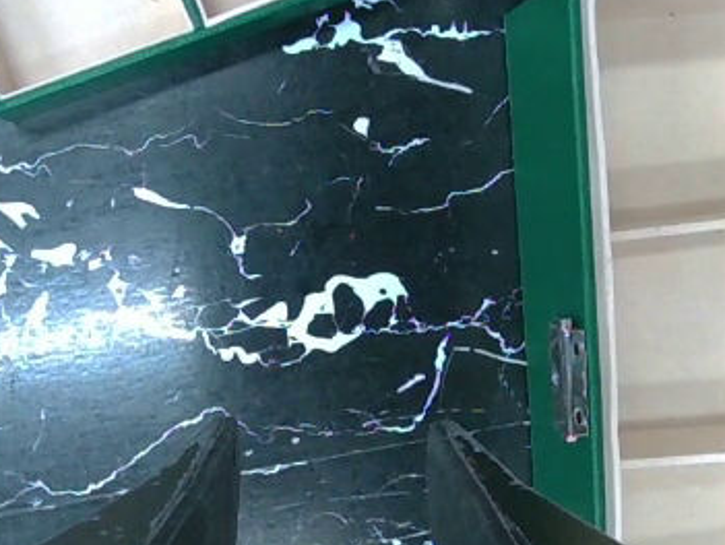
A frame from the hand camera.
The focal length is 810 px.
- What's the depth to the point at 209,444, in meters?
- 0.12 m.
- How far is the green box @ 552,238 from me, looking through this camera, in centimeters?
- 25 cm.
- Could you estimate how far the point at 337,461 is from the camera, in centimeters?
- 29 cm.
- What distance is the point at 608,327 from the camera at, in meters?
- 0.23 m.
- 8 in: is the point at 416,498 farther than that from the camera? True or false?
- True.
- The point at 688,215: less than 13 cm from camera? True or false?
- False.
